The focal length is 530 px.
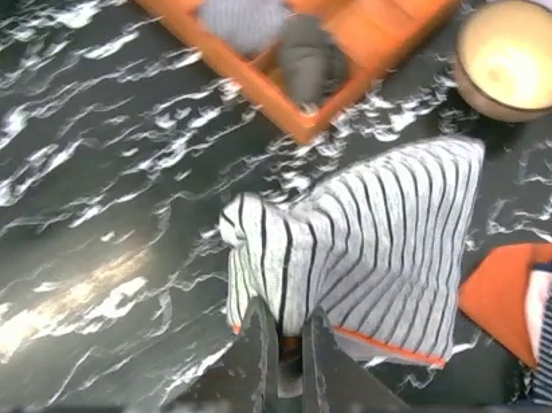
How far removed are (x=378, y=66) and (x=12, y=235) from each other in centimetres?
39.6

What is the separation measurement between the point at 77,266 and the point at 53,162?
0.364 ft

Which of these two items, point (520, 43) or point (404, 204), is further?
point (520, 43)

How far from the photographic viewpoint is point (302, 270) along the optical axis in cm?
13.3

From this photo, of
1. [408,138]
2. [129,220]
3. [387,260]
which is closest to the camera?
[387,260]

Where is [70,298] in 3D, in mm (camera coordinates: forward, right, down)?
(498, -193, 87)

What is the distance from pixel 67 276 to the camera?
0.504 meters

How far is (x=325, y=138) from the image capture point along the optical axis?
55.9 centimetres

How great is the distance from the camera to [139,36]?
58.8 centimetres

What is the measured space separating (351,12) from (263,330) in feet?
1.782

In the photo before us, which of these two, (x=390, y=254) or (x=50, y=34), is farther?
(x=50, y=34)

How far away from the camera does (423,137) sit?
564mm

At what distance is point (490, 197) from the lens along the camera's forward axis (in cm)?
54.4

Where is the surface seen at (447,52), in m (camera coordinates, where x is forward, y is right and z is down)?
(0.598, 0.194, -0.173)

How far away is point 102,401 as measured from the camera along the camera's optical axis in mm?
470

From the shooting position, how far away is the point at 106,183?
0.535 metres

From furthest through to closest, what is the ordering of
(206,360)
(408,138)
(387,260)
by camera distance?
(408,138)
(206,360)
(387,260)

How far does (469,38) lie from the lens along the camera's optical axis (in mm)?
538

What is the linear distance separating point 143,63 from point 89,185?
0.478ft

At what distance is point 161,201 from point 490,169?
0.345 m

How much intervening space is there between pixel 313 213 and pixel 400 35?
486 millimetres

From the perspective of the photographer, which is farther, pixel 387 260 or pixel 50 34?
pixel 50 34

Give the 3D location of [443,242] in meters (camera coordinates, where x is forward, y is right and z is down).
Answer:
(0.177, 0.058, 0.012)
